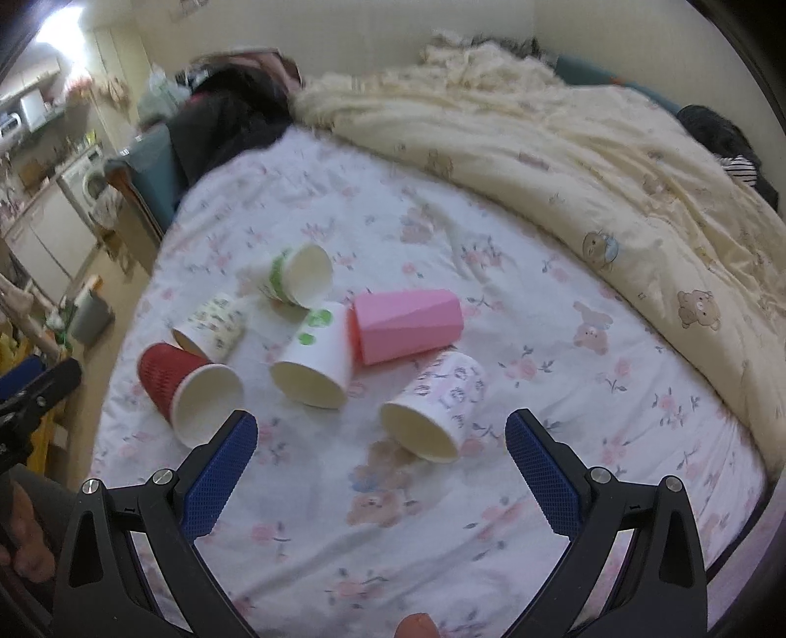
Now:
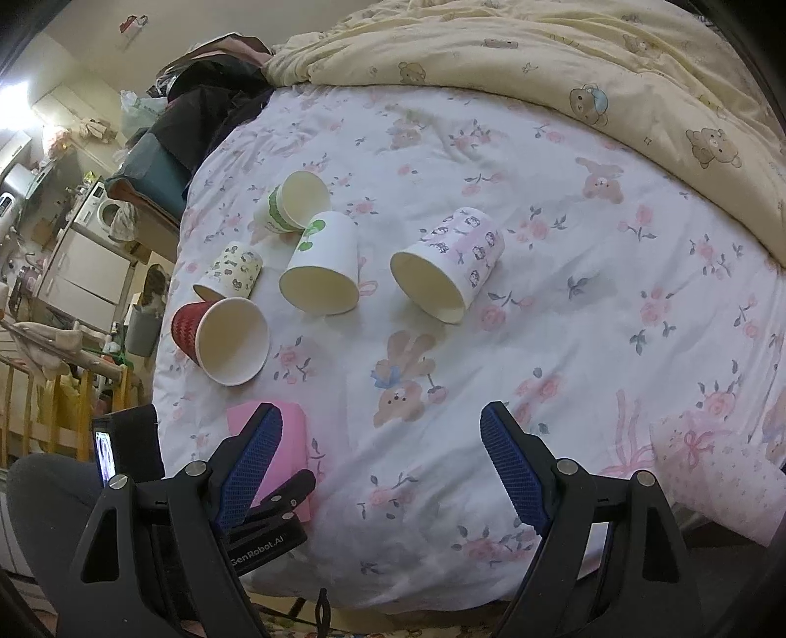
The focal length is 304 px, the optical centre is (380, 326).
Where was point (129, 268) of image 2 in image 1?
[94, 247]
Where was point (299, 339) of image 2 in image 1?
[276, 420]
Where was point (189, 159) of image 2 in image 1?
[190, 165]
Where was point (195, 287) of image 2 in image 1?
[175, 331]
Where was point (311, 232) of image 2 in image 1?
[316, 323]
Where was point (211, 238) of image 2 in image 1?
[194, 270]
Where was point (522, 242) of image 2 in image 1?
[510, 378]
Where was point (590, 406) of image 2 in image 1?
[543, 531]
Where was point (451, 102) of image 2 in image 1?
[469, 208]
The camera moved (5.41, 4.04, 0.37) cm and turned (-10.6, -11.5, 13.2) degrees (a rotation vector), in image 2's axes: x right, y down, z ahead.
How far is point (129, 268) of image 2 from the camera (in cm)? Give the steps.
In image 1: (94, 247)
Lens distortion: too large to triangulate
Depth ≈ 204.3 cm
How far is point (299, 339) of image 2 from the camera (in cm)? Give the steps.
In image 1: (276, 420)
Lens distortion: too large to triangulate
Depth ≈ 29.5 cm
